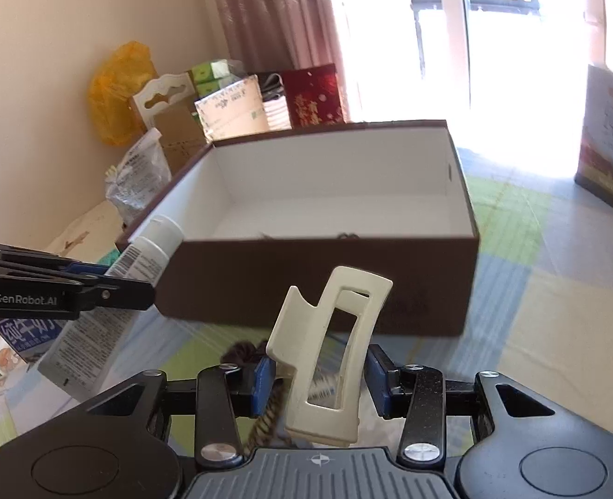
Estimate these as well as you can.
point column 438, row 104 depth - 1642 mm
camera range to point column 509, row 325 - 290 mm
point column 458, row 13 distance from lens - 1172 mm
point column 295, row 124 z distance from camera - 648 mm
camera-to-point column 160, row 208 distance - 401 mm
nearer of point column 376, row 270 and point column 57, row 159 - Point column 376, row 270
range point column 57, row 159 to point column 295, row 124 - 1359 mm
